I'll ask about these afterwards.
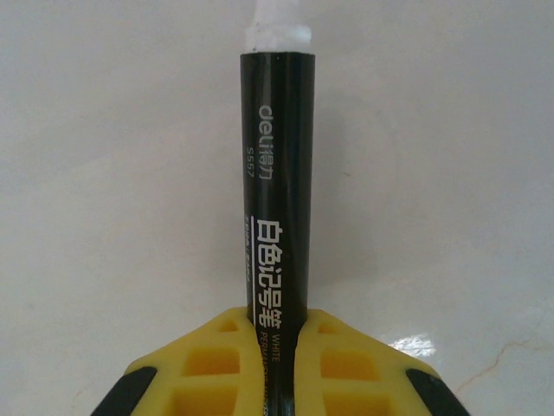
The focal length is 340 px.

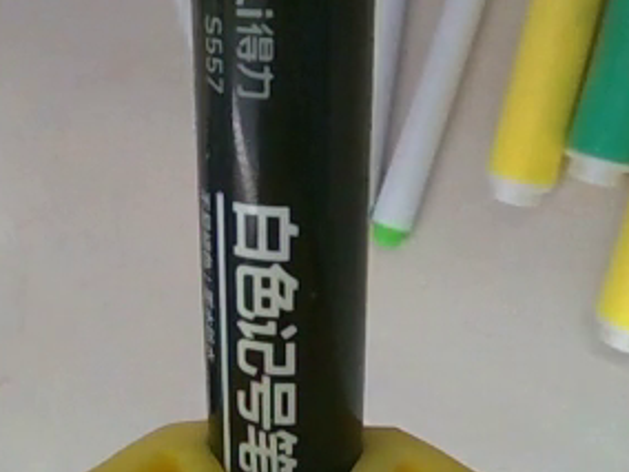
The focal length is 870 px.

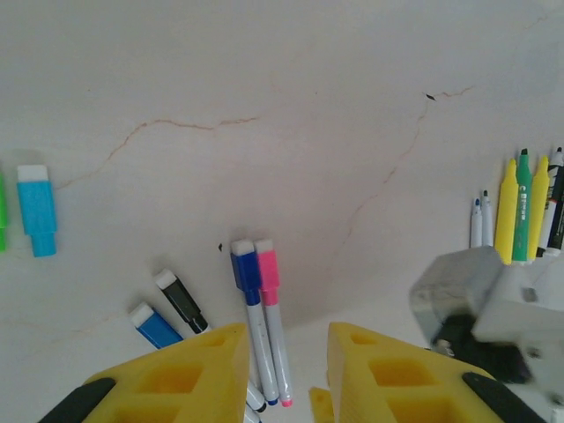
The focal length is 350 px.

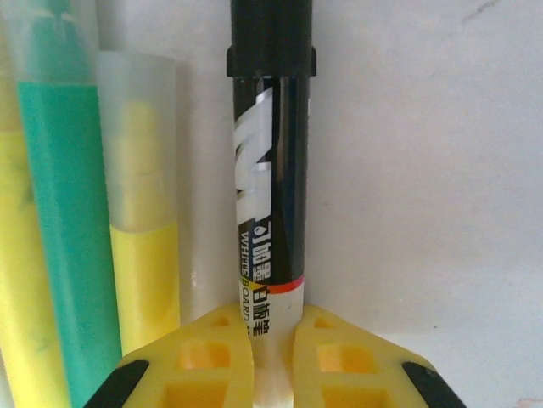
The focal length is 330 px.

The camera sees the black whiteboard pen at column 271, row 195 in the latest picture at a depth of seven centimetres.
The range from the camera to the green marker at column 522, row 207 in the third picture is thirty-six centimetres.
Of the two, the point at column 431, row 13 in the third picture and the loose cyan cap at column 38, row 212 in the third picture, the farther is the point at column 431, row 13 in the third picture.
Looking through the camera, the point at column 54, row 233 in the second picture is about twenty-eight centimetres away.
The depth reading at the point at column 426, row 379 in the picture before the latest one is seven centimetres.
